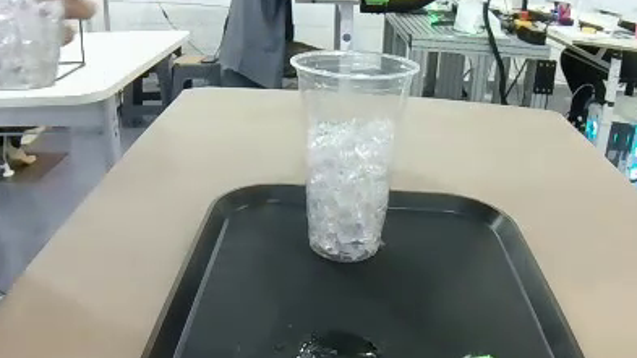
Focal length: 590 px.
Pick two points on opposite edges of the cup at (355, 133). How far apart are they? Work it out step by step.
True size ≈ 16.1 cm
Opposite edges: (355, 52), (355, 261)
Apparent size = 261 - 52 = 209 px
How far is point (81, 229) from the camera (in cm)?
48.8
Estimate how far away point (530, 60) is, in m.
2.263
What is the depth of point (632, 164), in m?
2.533
